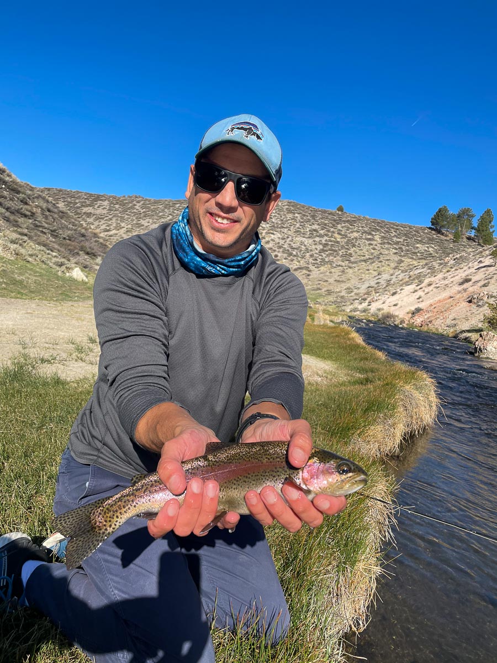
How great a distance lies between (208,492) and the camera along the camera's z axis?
7.93 feet

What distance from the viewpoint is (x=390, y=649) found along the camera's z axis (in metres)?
4.19

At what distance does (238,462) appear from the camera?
264 cm

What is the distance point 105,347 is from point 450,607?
4.99m

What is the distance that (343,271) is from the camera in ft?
227

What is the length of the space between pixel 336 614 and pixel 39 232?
3193cm

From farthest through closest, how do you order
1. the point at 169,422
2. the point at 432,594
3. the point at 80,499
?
the point at 432,594 > the point at 80,499 > the point at 169,422

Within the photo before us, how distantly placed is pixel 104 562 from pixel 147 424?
3.36ft

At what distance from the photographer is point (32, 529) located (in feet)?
12.2

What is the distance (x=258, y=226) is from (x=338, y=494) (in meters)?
2.39

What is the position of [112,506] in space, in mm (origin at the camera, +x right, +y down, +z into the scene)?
(-825, 1060, 2535)

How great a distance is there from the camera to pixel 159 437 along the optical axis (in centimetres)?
266

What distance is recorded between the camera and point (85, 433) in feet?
11.1

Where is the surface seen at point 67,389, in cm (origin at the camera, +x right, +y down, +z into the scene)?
(-324, 103, 748)

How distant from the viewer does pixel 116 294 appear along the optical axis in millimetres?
3348

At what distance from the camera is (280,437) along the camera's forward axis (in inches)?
116

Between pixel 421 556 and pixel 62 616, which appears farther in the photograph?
pixel 421 556

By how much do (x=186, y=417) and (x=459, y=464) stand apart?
27.5 ft

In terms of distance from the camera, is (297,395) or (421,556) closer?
(297,395)

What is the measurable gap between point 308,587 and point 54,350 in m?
9.05

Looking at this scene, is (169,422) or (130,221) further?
(130,221)

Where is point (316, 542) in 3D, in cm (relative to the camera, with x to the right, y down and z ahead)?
(67, 210, 416)

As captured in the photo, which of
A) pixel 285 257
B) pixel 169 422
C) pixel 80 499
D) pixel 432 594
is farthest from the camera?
pixel 285 257
